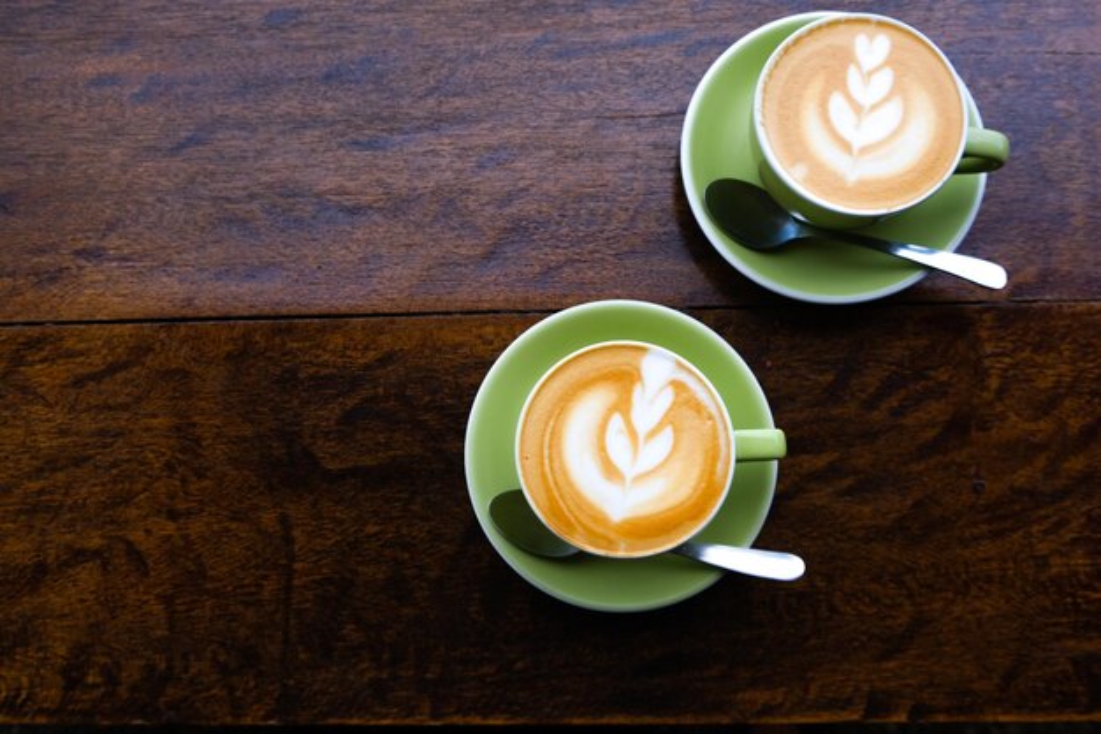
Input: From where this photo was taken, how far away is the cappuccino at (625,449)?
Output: 675 mm
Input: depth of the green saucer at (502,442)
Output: 709 mm
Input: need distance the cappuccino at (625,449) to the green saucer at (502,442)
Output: 64 mm
